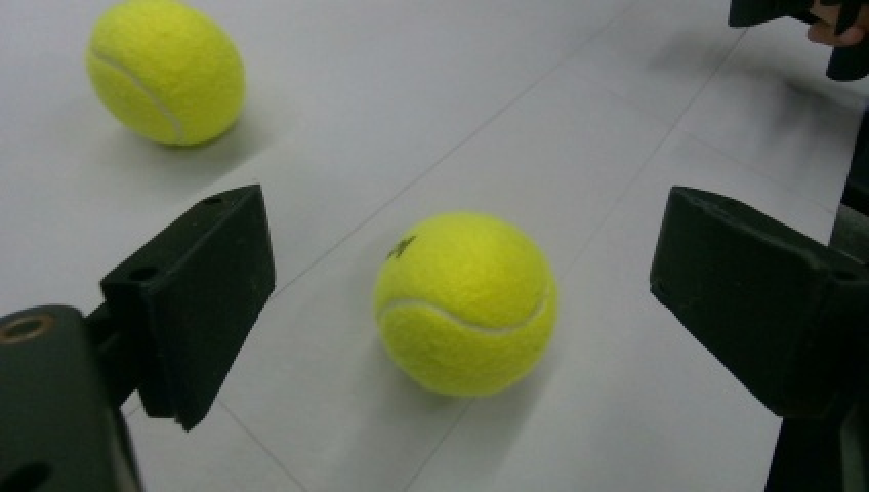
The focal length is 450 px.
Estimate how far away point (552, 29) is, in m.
0.36
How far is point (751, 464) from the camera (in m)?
0.18
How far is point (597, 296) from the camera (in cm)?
21.7
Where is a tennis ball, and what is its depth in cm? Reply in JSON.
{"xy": [466, 292], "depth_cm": 13.5}
